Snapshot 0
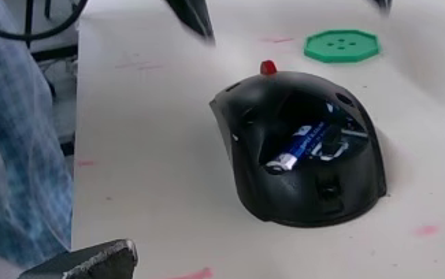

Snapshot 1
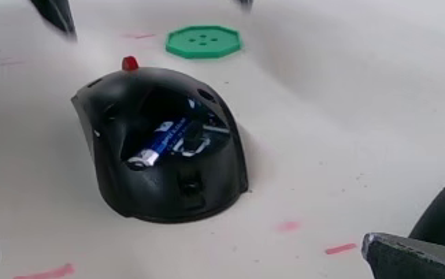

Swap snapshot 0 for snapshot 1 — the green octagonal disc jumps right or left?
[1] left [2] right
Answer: 1
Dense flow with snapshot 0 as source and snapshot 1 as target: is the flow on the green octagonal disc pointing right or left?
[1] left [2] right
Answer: 1
